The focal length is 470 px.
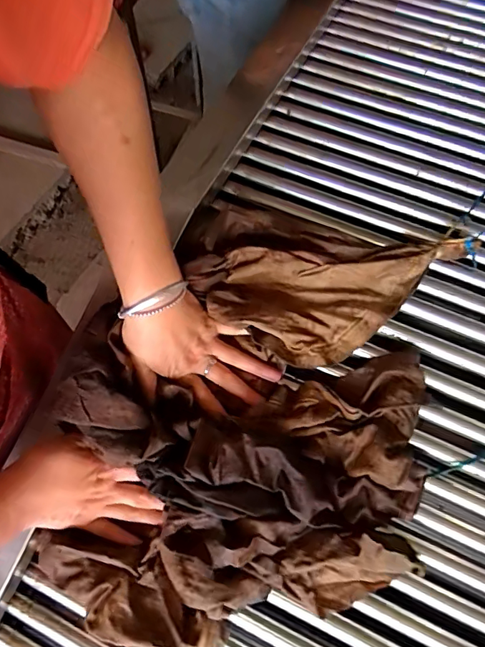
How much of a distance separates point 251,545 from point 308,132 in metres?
0.500

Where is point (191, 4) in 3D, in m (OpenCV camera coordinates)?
(-0.105, -0.656, 0.966)

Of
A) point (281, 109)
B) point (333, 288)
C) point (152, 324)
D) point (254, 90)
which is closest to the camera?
point (152, 324)

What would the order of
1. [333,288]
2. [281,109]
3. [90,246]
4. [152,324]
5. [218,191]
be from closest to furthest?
1. [152,324]
2. [333,288]
3. [218,191]
4. [281,109]
5. [90,246]

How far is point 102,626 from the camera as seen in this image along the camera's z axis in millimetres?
427

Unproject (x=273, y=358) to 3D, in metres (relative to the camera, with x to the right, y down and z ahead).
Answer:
(0.032, 0.036, 0.492)

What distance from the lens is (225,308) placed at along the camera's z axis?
0.475 metres

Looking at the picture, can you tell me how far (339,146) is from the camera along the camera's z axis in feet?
2.021

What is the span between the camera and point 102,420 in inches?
17.00

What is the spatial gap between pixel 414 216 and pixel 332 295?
156 mm

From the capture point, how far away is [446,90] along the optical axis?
66.2 centimetres

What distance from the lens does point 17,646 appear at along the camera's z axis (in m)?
0.483

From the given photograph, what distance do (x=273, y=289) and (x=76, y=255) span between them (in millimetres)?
1414

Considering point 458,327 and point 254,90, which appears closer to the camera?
point 458,327

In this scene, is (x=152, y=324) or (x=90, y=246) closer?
(x=152, y=324)

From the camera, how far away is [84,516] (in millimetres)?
455

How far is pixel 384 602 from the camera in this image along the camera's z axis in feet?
1.468

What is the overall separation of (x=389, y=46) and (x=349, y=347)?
51.3 centimetres

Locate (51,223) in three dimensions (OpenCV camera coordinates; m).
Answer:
(-0.713, -0.373, 1.772)

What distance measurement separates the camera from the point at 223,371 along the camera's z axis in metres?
0.483

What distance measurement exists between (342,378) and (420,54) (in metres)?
0.528

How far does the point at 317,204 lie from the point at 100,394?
33.0 cm

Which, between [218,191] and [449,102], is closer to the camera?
[218,191]
